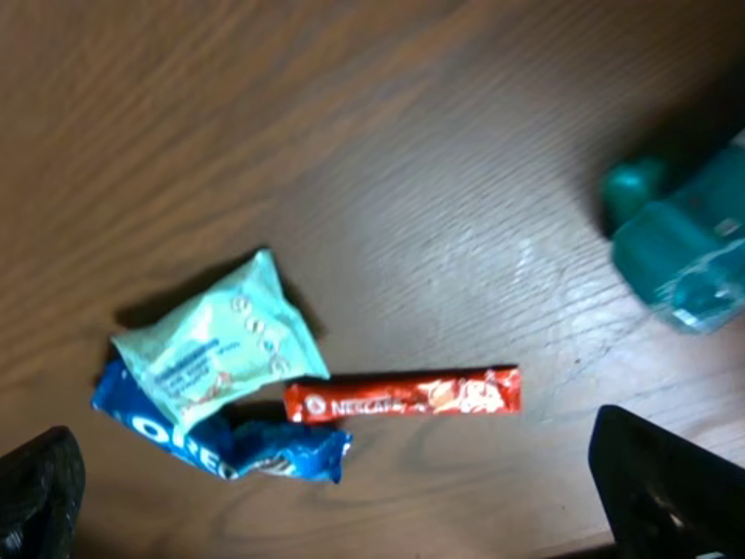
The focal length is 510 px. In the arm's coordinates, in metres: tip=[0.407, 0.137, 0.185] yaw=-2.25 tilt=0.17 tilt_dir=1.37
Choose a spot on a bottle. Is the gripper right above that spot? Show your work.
Bottle: at (717, 218)
Going straight down, the gripper lands at: (382, 166)
Offset right in the picture: about 0.139 m
Offset up in the picture: about -0.001 m
Picture right, in the arm's axes = (cos(yaw), sin(yaw)) = (cos(-2.25), sin(-2.25)) = (-0.628, -0.778)
Picture up, in the arm's axes = (-sin(yaw), cos(yaw)) = (0.778, -0.628)
Move = offset right * picture right + offset up * picture up = 0.139 * (-0.628, -0.778) + (-0.001) * (0.778, -0.628) = (-0.088, -0.108) m
New position = tip + move = (0.407, 0.137) + (-0.088, -0.108) = (0.319, 0.029) m
Distance to move = sqrt((-0.088)^2 + (-0.108)^2) = 0.139 m
Lined up (within 0.02 m)? 0.139 >= 0.02, so no
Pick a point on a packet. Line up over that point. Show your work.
Packet: at (230, 343)
Going straight down, the gripper lands at: (382, 166)
Offset right in the picture: about -0.085 m
Offset up in the picture: about -0.108 m
Picture right, in the arm's axes = (cos(yaw), sin(yaw)) = (cos(-2.25), sin(-2.25)) = (-0.628, -0.778)
Picture up, in the arm's axes = (-sin(yaw), cos(yaw)) = (0.778, -0.628)
Move = offset right * picture right + offset up * picture up = -0.085 * (-0.628, -0.778) + (-0.108) * (0.778, -0.628) = (-0.031, 0.134) m
New position = tip + move = (0.407, 0.137) + (-0.031, 0.134) = (0.376, 0.271) m
Distance to move = sqrt((-0.031)^2 + 0.134^2) = 0.138 m
Already lined up (within 0.02 m)? 0.138 >= 0.02, so no
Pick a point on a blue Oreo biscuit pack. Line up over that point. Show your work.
Blue Oreo biscuit pack: at (278, 449)
Going straight down, the gripper lands at: (382, 166)
Offset right in the picture: about -0.058 m
Offset up in the picture: about -0.195 m
Picture right, in the arm's axes = (cos(yaw), sin(yaw)) = (cos(-2.25), sin(-2.25)) = (-0.628, -0.778)
Picture up, in the arm's axes = (-sin(yaw), cos(yaw)) = (0.778, -0.628)
Move = offset right * picture right + offset up * picture up = -0.058 * (-0.628, -0.778) + (-0.195) * (0.778, -0.628) = (-0.115, 0.168) m
New position = tip + move = (0.407, 0.137) + (-0.115, 0.168) = (0.292, 0.305) m
Distance to move = sqrt((-0.115)^2 + 0.168^2) = 0.204 m
Already lined up (within 0.02 m)? 0.204 >= 0.02, so no
